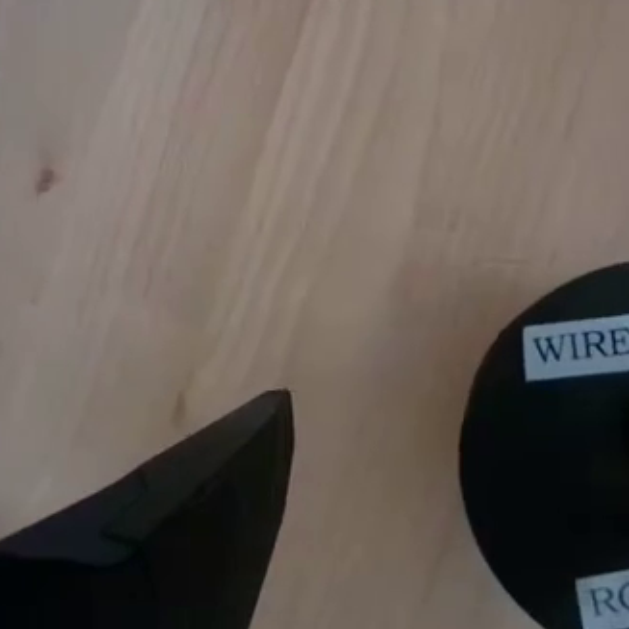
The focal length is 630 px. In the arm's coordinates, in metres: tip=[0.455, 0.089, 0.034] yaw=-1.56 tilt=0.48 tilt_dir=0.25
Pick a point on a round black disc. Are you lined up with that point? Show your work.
Round black disc: pixel (608, 347)
Going straight down, the gripper lands at: (468, 417)
Gap right in the image ≈ 0.025 m
Gap up in the image ≈ 0.013 m
Image right, in the arm's axes = (cos(yaw), sin(yaw)) = (cos(-1.56), sin(-1.56)) = (0.011, -1.000)
Image up, in the arm's axes = (-sin(yaw), cos(yaw)) = (1.000, 0.011)
Move = gap right × image right + gap up × image up = 0.025 × (0.011, -1.000) + 0.013 × (1.000, 0.011) = (0.013, -0.025) m
New position = tip + move = (0.455, 0.089) + (0.013, -0.025) = (0.468, 0.064) m
Length of the move = √(0.013² + (-0.025)²) = 0.028 m
Lined up (within 0.02 m)? 0.028 ≥ 0.02, so no
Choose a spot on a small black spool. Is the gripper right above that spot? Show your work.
Small black spool: pixel (604, 497)
Going straight down, the gripper lands at: (468, 417)
Gap right in the image ≈ 0.024 m
Gap up in the image ≈ -0.014 m
Image right, in the arm's axes = (cos(yaw), sin(yaw)) = (cos(-1.56), sin(-1.56)) = (0.011, -1.000)
Image up, in the arm's axes = (-sin(yaw), cos(yaw)) = (1.000, 0.011)
Move = gap right × image right + gap up × image up = 0.024 × (0.011, -1.000) + (-0.014) × (1.000, 0.011) = (-0.014, -0.024) m
New position = tip + move = (0.455, 0.089) + (-0.014, -0.024) = (0.441, 0.065) m
Length of the move = √((-0.014)² + (-0.024)²) = 0.028 m
Lined up (within 0.02 m)? 0.028 ≥ 0.02, so no
